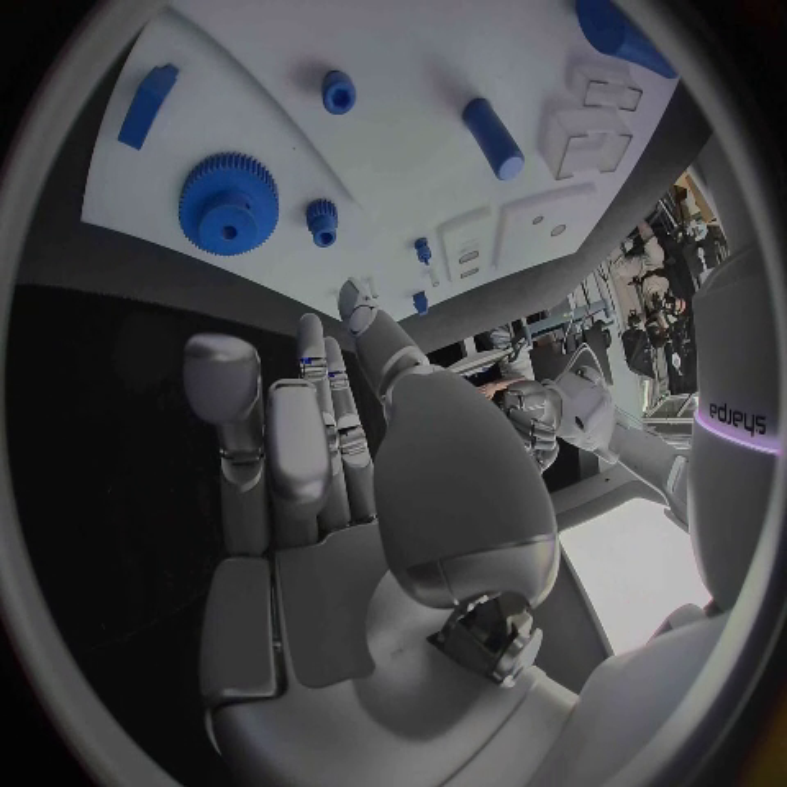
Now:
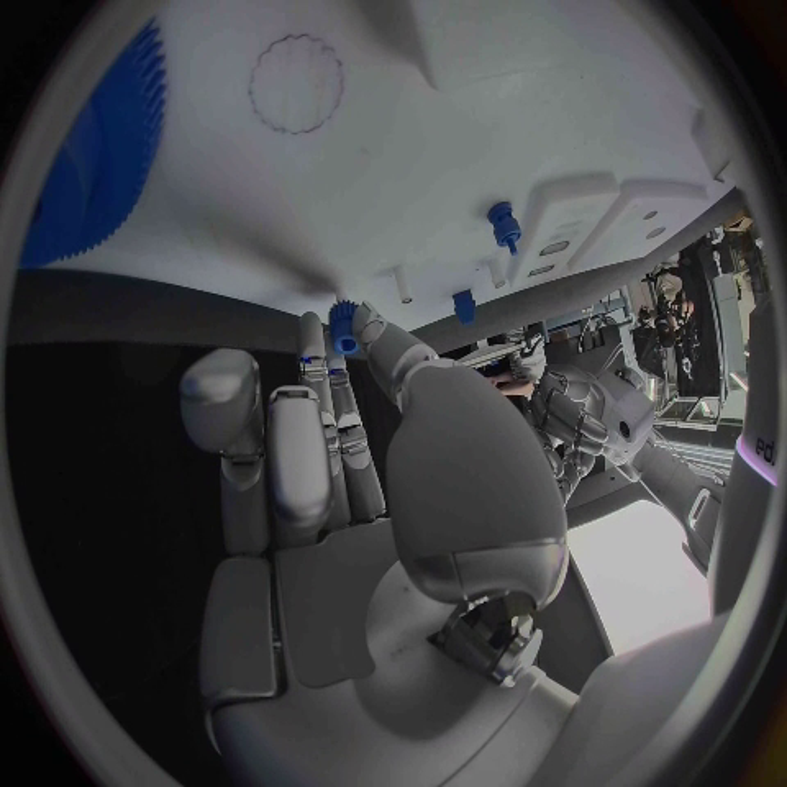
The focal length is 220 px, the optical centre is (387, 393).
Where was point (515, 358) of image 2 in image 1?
[505, 364]
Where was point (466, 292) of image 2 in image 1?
[421, 294]
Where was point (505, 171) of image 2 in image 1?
[413, 225]
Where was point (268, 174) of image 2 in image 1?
[306, 240]
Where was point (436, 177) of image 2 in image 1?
[378, 235]
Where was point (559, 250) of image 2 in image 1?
[473, 257]
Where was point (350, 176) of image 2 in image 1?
[339, 239]
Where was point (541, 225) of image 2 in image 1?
[446, 245]
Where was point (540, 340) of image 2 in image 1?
[523, 344]
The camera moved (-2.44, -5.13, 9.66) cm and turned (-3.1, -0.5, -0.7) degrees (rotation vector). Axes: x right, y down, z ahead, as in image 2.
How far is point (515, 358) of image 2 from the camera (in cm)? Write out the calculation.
Same point in image 1: (505, 364)
Lens distortion: too large to triangulate
Estimated depth ≈ 148.2 cm
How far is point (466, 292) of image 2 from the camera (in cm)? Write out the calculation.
Same point in image 1: (421, 294)
Lens distortion: too large to triangulate
Estimated depth ≈ 19.1 cm
